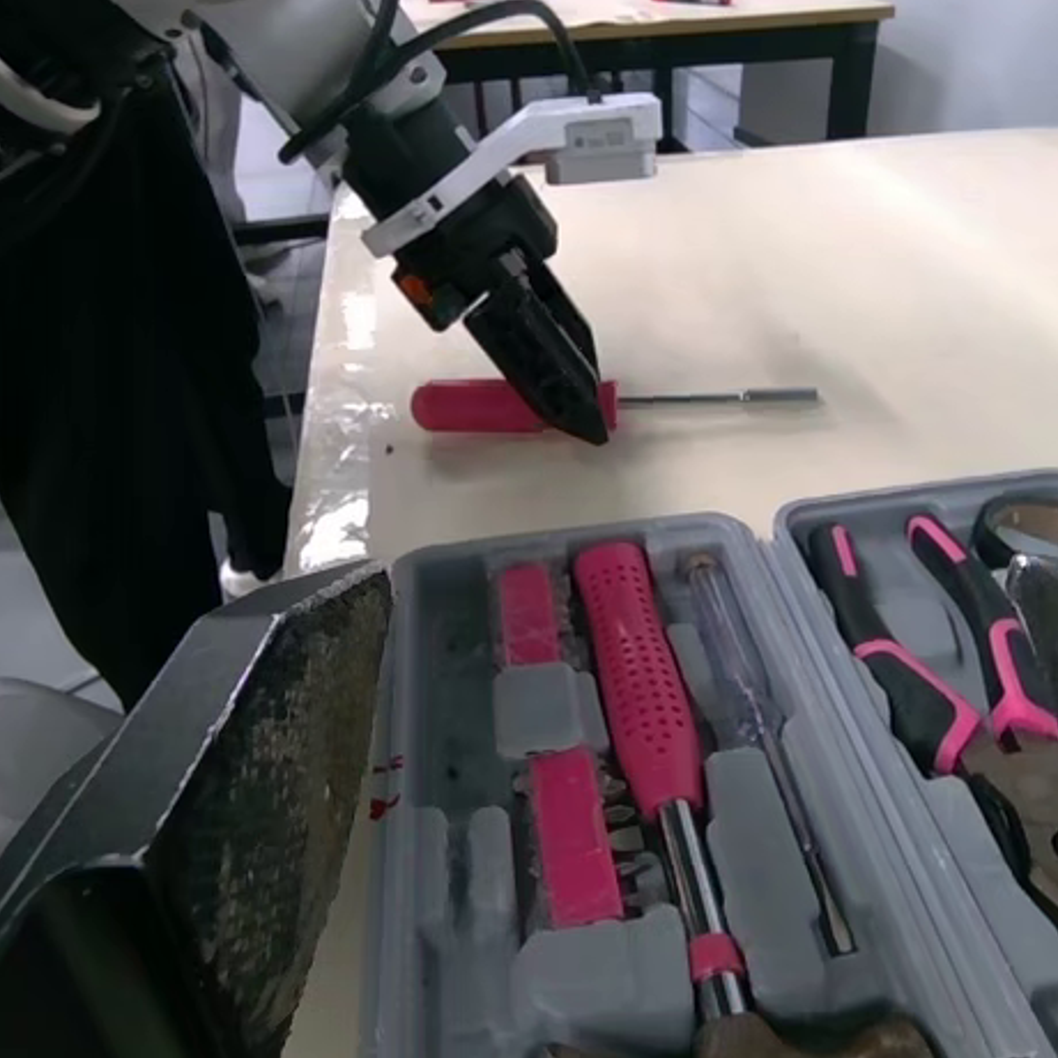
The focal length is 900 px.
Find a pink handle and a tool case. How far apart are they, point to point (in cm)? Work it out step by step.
Pink handle: pixel (654, 734), depth ≈ 23.5 cm
Tool case: pixel (474, 987), depth ≈ 19.3 cm
Gap in the image plane ≈ 6.1 cm
Depth gap = 23.5 - 19.3 = 4.2 cm
Total distance = √(gap in the image plane² + depth gap²) = √(6.1² + 4.2²) = 7.4 cm
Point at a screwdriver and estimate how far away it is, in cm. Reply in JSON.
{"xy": [445, 405], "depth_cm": 38.1}
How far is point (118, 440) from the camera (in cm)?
81.4
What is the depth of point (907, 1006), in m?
0.184
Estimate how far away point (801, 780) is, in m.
0.226
